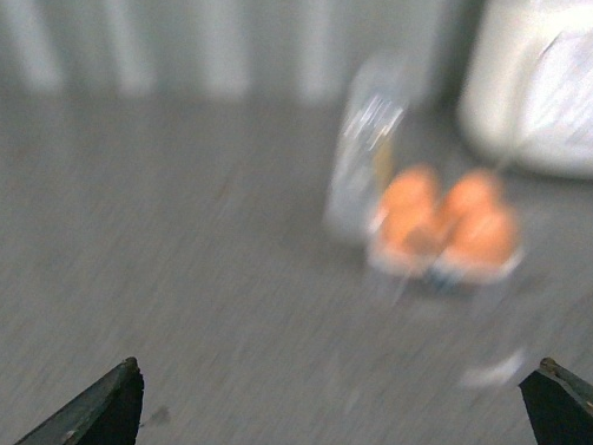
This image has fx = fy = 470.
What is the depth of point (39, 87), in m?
0.645
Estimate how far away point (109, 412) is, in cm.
8.3
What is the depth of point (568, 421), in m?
0.086
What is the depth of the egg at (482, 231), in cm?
30.0
